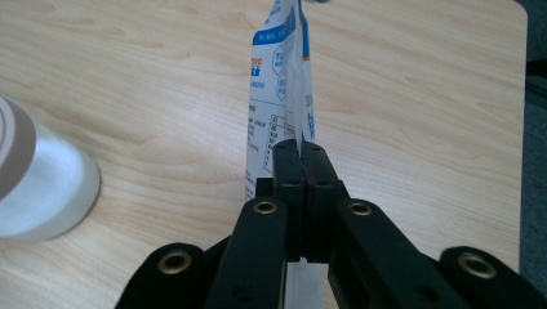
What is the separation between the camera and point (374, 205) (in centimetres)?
7.5

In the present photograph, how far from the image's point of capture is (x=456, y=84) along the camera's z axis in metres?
0.290

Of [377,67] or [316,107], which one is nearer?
[316,107]

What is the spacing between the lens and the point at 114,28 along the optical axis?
0.298 m

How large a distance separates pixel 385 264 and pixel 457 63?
1.068 feet

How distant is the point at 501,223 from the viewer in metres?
0.236

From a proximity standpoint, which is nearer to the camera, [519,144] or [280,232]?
[280,232]

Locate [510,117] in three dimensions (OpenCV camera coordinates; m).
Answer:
(0.236, -0.036, 0.277)

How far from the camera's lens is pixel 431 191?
245 mm

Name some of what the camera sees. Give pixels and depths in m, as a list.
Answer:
- pouch [280, 97]: 0.140 m

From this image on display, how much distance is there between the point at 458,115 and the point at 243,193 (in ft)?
0.735

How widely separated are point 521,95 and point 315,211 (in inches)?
12.98

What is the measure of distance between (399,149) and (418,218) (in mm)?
63

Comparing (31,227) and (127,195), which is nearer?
(31,227)

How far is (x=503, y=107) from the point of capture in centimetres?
28.1

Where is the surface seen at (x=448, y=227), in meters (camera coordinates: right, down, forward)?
(0.147, 0.061, 0.233)

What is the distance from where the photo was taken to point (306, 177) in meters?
0.087

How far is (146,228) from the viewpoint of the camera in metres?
0.222
